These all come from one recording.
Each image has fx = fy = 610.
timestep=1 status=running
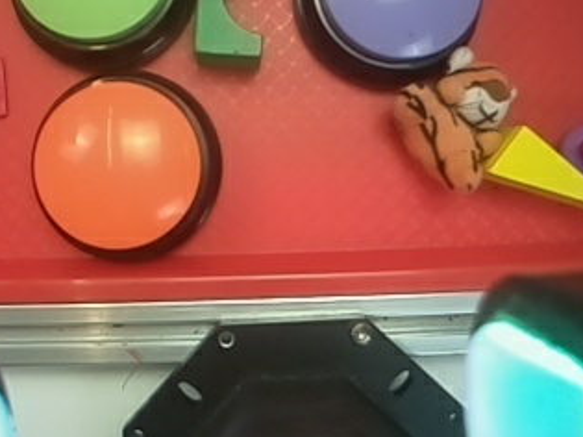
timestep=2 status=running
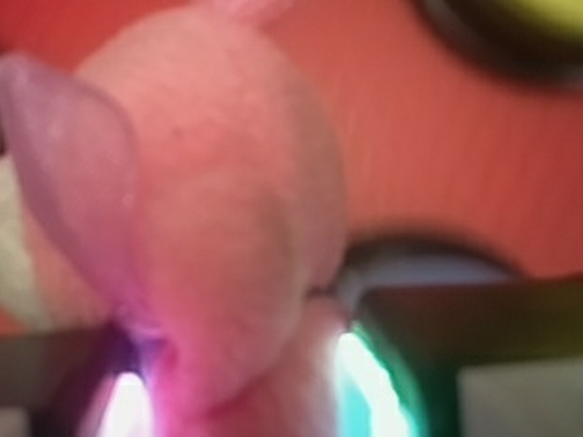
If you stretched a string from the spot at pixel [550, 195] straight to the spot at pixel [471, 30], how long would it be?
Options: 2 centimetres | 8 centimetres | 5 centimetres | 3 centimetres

5 centimetres

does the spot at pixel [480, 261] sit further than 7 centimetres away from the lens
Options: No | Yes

Yes

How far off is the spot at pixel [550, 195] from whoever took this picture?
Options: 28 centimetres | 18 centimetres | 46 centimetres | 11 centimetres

18 centimetres

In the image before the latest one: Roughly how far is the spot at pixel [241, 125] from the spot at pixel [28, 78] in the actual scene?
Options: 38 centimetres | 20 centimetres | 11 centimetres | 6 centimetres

11 centimetres

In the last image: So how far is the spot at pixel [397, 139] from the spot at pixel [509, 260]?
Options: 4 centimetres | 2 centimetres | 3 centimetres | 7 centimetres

4 centimetres

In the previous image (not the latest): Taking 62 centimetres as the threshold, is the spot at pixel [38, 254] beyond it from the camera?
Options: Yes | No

No

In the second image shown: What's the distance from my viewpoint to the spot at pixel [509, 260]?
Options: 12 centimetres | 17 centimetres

17 centimetres

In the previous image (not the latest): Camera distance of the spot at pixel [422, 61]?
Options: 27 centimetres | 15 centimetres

27 centimetres

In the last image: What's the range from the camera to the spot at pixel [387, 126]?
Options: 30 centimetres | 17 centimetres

17 centimetres

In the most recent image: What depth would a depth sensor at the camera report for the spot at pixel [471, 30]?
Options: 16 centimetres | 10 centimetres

16 centimetres

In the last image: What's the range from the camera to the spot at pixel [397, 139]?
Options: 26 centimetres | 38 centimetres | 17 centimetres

17 centimetres

